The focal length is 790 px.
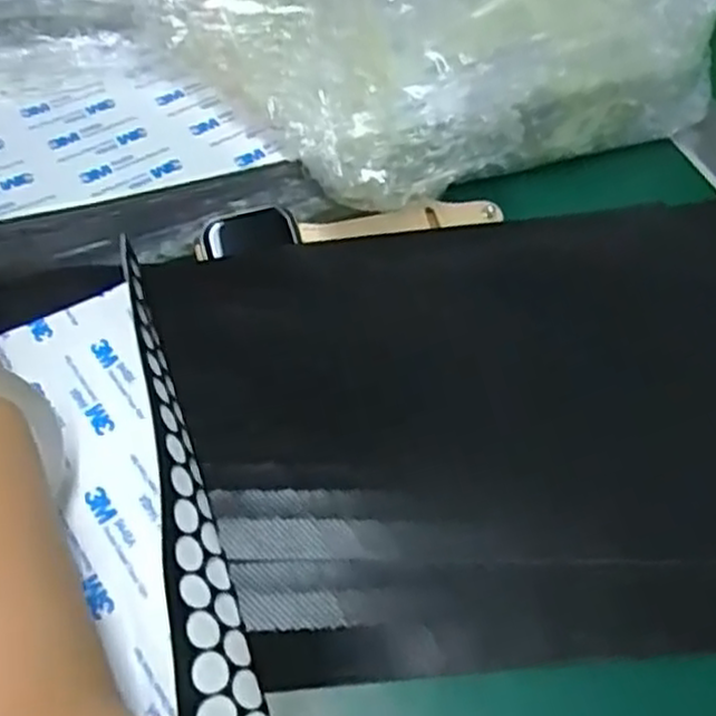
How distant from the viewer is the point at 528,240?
34.5 cm

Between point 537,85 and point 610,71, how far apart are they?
0.116 feet

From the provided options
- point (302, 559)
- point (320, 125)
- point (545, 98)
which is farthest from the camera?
point (545, 98)

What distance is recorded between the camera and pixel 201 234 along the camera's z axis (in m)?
0.322

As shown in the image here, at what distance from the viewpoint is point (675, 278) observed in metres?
0.357

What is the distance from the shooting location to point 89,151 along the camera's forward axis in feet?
1.047

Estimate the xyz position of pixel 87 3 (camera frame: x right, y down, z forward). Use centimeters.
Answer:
(-12.3, -16.1, 34.7)

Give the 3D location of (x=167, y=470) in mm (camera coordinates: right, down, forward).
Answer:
(-56, 33, 236)

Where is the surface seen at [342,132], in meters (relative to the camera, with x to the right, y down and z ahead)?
(-0.006, -0.089, 0.309)

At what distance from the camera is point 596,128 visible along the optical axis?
359 mm

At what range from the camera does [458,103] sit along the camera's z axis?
0.328 meters

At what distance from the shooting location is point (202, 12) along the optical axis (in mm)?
335

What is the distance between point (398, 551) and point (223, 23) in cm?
23.2

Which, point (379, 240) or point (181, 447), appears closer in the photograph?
point (181, 447)

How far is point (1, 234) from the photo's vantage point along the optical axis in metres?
0.295

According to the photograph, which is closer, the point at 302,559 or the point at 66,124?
the point at 302,559

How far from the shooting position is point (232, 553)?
239mm

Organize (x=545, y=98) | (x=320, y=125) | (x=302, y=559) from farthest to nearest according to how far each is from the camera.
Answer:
(x=545, y=98)
(x=320, y=125)
(x=302, y=559)

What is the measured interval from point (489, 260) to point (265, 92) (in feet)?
0.389

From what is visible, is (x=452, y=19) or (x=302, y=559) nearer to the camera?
(x=302, y=559)

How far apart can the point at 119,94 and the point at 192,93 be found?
1.29 inches

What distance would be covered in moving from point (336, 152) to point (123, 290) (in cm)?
9.7
